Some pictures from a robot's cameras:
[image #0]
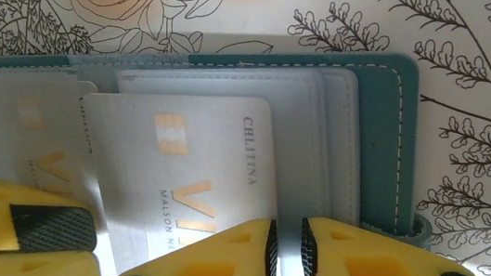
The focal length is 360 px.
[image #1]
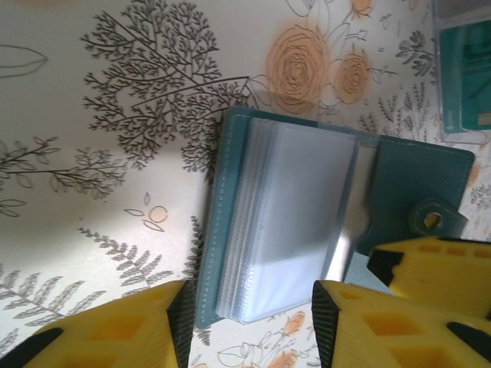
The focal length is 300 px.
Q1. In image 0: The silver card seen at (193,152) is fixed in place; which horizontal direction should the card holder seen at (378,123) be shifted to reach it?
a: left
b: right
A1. a

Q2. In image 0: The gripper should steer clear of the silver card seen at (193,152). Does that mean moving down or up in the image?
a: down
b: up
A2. a

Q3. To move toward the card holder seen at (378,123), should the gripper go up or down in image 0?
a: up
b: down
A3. a

